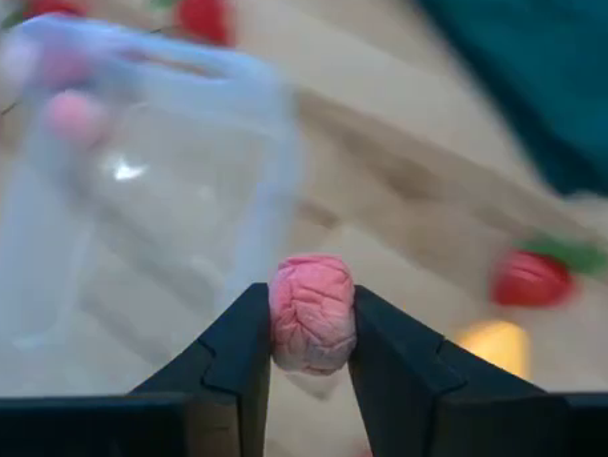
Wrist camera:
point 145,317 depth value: 25.3 centimeters.
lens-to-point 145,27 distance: 26.4 centimeters.
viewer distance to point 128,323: 25.5 centimeters.
